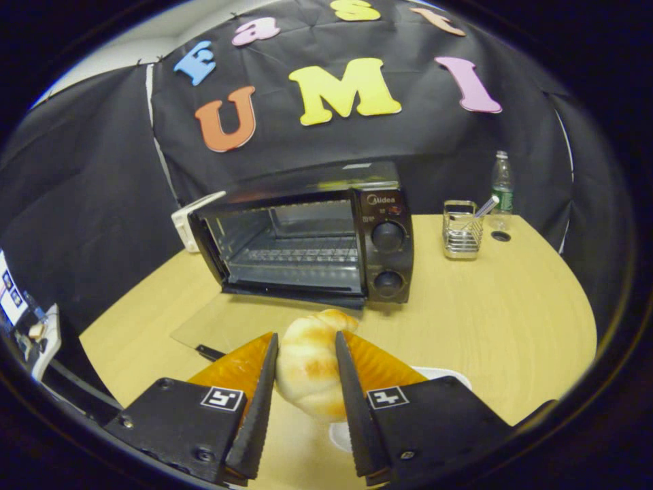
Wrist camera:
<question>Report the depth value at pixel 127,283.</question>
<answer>74.8 centimeters</answer>
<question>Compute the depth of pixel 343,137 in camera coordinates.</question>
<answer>66.9 centimeters</answer>
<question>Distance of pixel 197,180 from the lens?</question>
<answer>87.0 centimeters</answer>
